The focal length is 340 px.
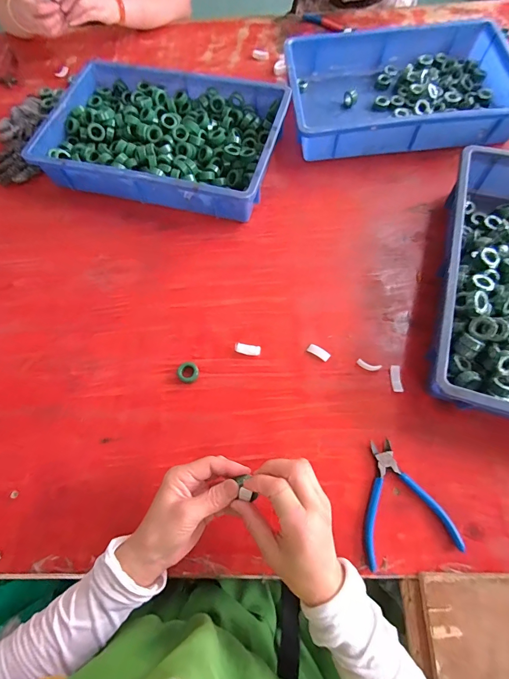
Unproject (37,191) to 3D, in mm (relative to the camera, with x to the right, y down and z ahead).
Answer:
(-437, -297, 681)

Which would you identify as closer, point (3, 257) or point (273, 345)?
point (273, 345)

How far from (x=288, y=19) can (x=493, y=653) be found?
49.09 inches

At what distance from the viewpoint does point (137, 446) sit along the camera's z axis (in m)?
0.475

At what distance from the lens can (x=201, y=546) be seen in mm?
434

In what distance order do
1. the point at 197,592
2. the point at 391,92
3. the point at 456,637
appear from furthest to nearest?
the point at 391,92
the point at 197,592
the point at 456,637

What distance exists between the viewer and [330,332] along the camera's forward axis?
0.534m

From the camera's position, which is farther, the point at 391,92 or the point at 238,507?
the point at 391,92

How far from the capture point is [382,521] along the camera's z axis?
1.407ft

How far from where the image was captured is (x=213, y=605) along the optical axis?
416 mm

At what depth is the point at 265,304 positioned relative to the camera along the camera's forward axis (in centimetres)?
56.2

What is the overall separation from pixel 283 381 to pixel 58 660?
374 millimetres

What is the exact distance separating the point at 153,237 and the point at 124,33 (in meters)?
0.690

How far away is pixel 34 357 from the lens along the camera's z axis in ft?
1.749

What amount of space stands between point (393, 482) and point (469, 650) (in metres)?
0.177

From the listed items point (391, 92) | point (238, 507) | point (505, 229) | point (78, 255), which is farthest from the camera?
point (391, 92)

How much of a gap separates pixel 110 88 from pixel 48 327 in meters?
0.536

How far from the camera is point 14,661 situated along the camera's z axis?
1.008ft

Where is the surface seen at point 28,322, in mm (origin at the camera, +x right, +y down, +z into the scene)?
(-373, -29, 560)

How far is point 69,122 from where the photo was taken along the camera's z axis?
2.160 feet

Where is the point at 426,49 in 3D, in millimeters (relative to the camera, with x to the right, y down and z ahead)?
(370, -624, 730)

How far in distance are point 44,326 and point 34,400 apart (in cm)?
12.1
